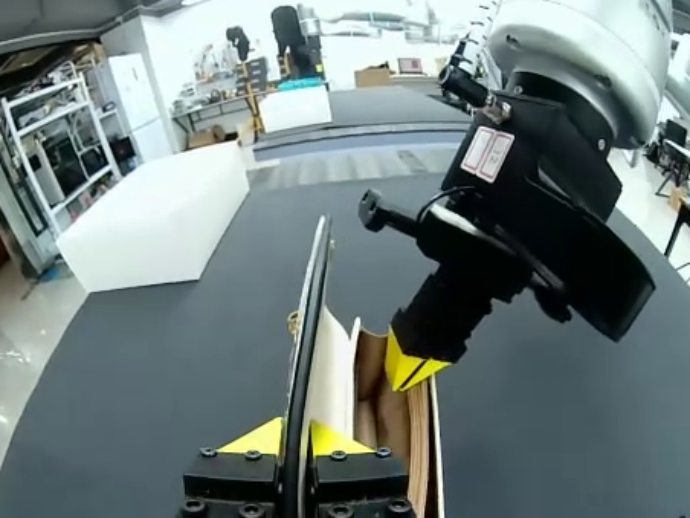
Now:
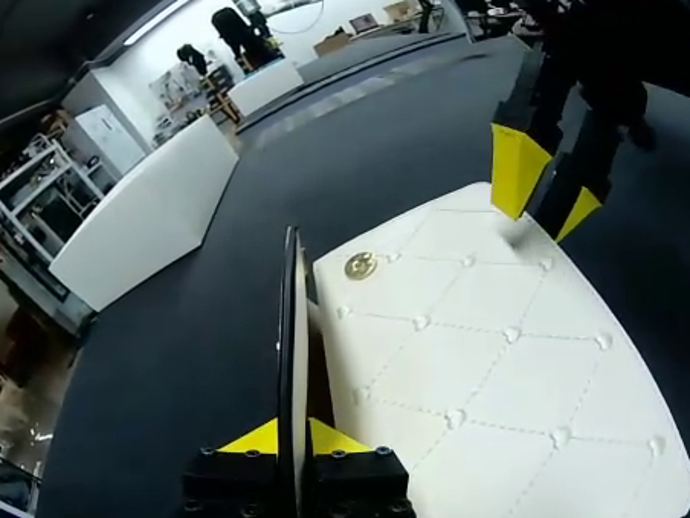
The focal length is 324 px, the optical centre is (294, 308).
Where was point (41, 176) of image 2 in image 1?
[57, 105]
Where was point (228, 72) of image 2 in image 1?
[265, 65]
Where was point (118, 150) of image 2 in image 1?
[135, 103]
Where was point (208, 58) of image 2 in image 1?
[252, 46]
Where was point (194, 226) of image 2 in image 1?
[197, 259]
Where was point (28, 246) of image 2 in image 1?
[21, 170]
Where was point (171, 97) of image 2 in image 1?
[204, 69]
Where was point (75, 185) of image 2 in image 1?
[84, 124]
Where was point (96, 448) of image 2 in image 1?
[78, 426]
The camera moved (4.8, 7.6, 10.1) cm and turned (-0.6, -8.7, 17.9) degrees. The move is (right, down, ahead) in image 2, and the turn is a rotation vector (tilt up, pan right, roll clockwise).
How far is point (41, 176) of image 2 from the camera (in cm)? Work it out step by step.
Match in image 1: (57, 105)
Lens distortion: too large to triangulate
Depth ≈ 278.5 cm
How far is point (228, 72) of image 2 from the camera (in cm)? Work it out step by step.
Match in image 1: (265, 65)
Lens distortion: too large to triangulate
Depth ≈ 410.6 cm
